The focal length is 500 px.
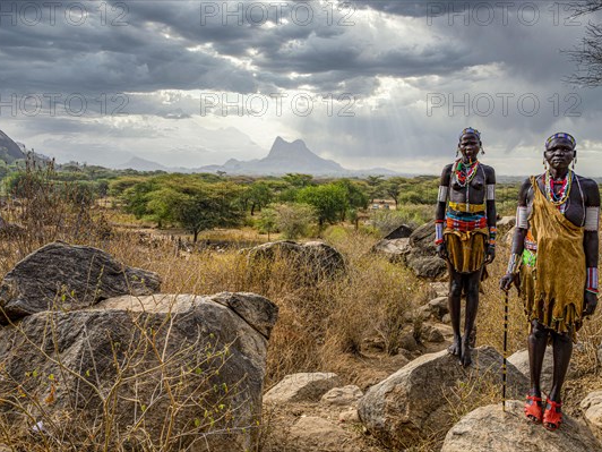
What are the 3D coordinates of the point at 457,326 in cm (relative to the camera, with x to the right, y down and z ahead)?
(148, 95, 465)

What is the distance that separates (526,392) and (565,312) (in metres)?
1.71

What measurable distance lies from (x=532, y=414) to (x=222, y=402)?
2.22m

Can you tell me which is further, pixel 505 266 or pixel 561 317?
pixel 505 266

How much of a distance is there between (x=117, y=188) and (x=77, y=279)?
44.6 metres

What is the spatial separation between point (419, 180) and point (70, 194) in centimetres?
6731

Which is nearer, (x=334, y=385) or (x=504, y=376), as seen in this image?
(x=504, y=376)

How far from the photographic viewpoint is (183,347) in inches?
149

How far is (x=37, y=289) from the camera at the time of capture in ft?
14.7

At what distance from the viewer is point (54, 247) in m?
4.91

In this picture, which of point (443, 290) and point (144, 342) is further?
point (443, 290)

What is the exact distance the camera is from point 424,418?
168 inches

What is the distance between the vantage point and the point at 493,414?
355 centimetres

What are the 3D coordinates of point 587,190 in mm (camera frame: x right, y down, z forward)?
(1952, -239, 3337)

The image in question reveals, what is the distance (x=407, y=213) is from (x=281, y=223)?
710 centimetres

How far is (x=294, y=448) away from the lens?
4.11 meters

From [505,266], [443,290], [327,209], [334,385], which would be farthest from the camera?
[327,209]

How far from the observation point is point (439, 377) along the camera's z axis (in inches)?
175

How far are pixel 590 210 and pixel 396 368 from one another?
5.63 meters

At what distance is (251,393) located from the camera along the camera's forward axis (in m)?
3.96

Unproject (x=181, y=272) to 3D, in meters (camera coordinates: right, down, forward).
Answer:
(-1.84, 0.72, 7.69)

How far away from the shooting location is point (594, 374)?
549cm

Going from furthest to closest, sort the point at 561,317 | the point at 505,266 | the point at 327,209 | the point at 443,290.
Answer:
the point at 327,209
the point at 443,290
the point at 505,266
the point at 561,317
